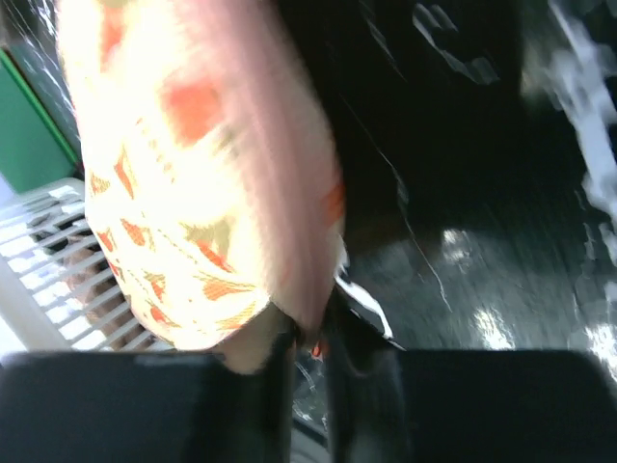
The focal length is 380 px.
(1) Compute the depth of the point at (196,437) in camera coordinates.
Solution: Roughly 1.4 inches.
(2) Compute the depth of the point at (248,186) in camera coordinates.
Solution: Roughly 4.4 inches.
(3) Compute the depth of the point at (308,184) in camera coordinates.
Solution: Roughly 4.5 inches.
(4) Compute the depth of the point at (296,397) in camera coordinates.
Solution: Roughly 14.8 inches.
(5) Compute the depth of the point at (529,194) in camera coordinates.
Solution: Roughly 4.0 inches.
